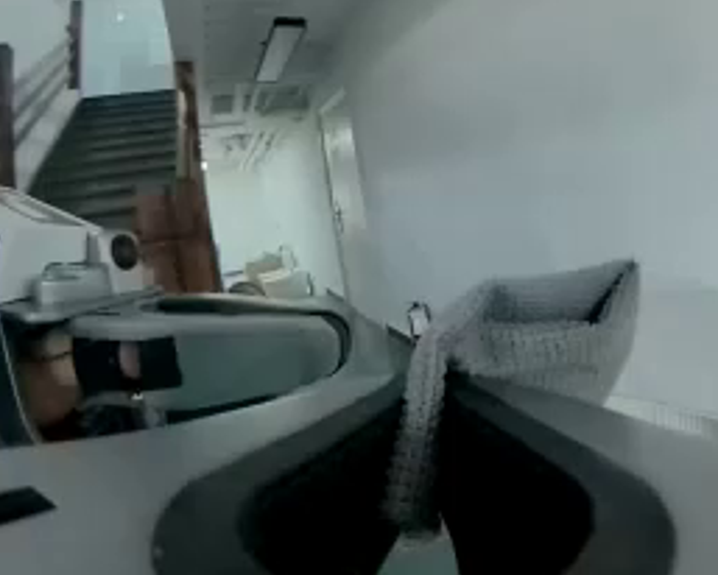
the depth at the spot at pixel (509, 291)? 11.6 cm.
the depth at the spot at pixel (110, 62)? 413.5 cm.
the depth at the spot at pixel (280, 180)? 513.9 cm.
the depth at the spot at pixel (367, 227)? 359.7 cm.
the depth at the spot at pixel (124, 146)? 390.3 cm.
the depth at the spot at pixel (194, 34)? 244.8 cm.
